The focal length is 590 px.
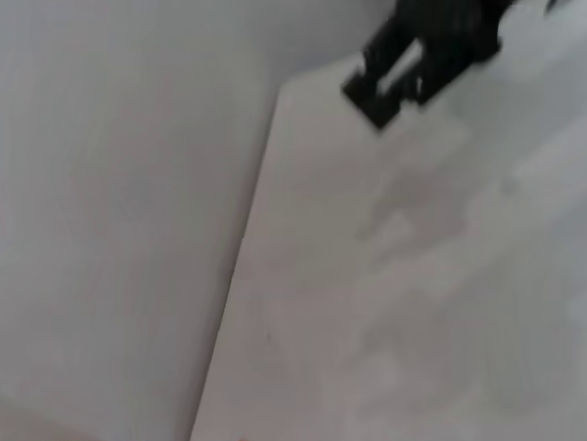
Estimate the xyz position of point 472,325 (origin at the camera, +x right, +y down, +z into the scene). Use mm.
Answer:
(123, 73, 410)

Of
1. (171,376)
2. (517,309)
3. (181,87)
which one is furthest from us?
(181,87)

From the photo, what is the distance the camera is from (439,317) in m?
0.42

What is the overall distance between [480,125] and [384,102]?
186 millimetres

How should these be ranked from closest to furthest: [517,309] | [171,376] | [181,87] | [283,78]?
[517,309] → [171,376] → [181,87] → [283,78]

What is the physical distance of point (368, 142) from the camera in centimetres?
56.2

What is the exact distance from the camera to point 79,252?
1.423 feet

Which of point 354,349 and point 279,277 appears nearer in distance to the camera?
point 354,349

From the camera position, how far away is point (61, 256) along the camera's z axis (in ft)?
1.38

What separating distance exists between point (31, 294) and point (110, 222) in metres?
0.09

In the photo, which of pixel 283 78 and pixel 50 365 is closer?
pixel 50 365

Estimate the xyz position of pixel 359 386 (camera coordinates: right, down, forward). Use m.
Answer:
(0.047, 0.119, 0.426)

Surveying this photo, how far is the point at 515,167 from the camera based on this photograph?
1.522 ft

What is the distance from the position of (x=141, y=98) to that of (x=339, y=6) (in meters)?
0.41

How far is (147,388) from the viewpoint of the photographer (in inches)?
18.25

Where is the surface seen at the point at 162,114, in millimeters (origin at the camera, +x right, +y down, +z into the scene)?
(-118, -96, 533)

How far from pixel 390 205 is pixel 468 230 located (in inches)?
2.94

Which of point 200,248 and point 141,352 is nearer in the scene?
point 141,352

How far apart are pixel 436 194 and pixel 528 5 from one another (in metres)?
0.22

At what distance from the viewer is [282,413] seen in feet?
1.46

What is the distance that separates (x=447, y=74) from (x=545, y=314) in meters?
0.17

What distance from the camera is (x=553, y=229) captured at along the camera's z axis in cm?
41.9

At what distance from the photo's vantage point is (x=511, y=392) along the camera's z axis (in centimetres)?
37.3
